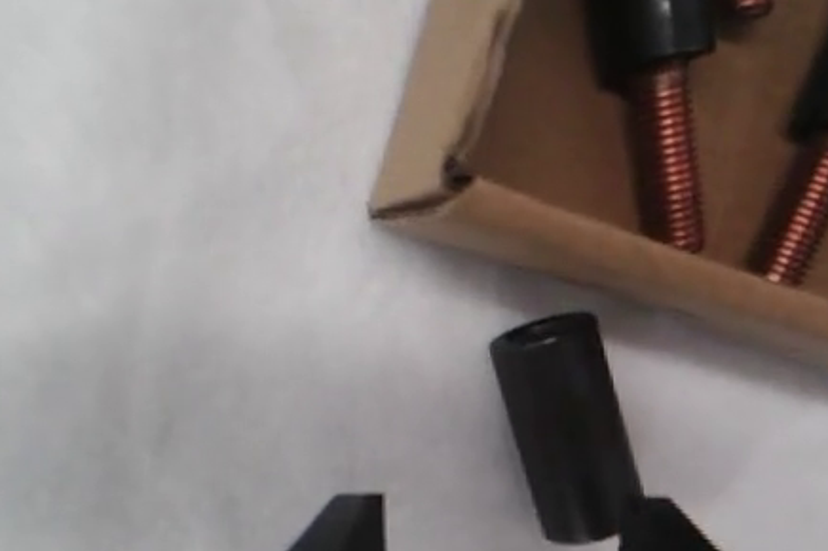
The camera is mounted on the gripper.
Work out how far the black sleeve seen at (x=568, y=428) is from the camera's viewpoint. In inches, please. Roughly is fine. ~6 inches.
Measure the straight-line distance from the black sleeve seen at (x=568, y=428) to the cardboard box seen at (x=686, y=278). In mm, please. ~43 millimeters.
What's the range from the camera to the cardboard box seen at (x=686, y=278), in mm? ~110 millimeters.
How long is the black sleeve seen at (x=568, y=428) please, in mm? ~36 millimeters.
